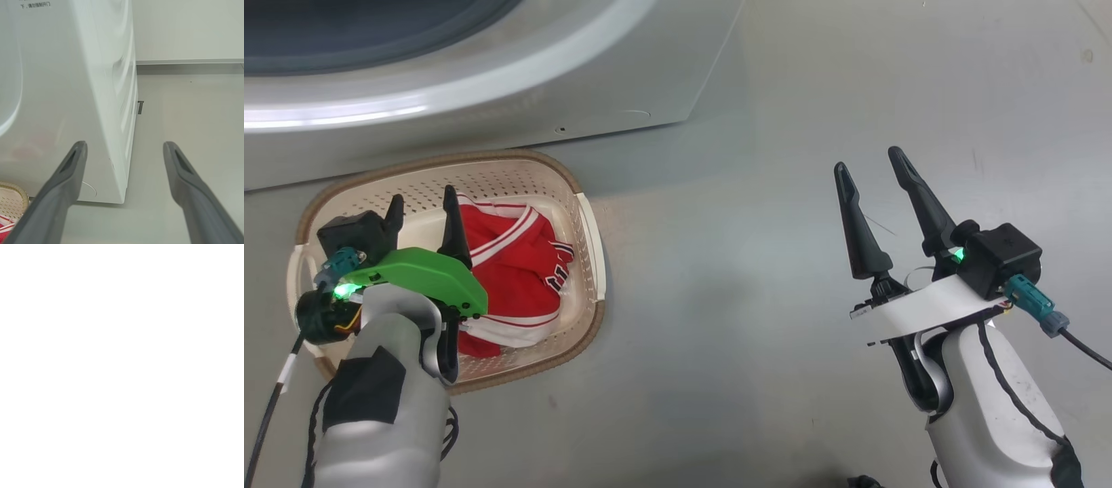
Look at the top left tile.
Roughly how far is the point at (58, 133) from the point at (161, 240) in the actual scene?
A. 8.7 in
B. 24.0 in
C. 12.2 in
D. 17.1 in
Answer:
C
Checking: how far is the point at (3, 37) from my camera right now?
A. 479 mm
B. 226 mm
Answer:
B
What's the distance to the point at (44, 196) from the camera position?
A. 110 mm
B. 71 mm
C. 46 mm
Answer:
B
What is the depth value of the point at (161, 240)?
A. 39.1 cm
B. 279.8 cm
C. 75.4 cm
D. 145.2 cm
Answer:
A
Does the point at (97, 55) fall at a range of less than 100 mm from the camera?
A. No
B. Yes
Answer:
A
